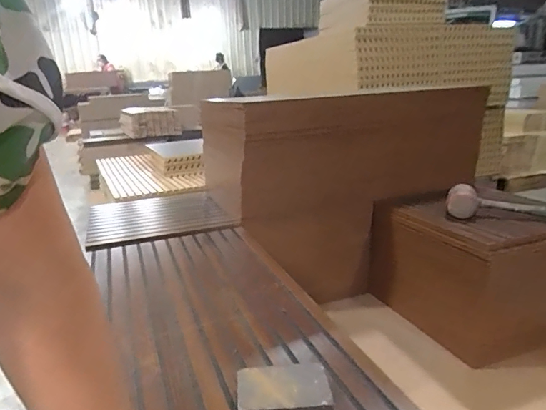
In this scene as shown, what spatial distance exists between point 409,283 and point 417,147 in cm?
38.5

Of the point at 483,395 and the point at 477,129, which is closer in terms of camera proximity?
the point at 483,395

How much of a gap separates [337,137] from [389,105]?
19.1 cm

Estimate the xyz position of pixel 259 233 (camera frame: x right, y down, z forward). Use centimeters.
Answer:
(-3.9, 8.4, 121.6)

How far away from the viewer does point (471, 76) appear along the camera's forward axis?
2354mm

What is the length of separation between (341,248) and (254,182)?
309 mm

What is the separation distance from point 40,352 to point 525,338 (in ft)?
3.371

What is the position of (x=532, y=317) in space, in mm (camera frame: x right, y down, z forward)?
(577, 252, 949)

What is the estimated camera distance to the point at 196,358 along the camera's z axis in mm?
539

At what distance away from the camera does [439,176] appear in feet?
4.075

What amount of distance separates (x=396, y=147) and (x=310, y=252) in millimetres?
380

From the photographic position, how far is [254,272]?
2.552 ft

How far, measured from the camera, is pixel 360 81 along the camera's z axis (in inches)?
82.36

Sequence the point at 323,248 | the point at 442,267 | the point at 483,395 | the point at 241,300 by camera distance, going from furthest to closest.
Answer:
1. the point at 323,248
2. the point at 442,267
3. the point at 483,395
4. the point at 241,300

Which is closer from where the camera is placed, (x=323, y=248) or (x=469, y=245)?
(x=469, y=245)

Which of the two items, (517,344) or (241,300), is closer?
(241,300)

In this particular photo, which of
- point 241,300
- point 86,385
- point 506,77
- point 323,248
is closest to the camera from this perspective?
point 86,385

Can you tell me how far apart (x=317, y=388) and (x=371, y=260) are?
750 millimetres

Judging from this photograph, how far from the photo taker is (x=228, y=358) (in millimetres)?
529

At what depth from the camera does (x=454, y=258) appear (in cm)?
98.3

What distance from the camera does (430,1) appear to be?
228.0cm

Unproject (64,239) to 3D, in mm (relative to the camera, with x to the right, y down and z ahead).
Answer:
(-133, 22, 259)

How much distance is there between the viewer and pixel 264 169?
3.578 feet
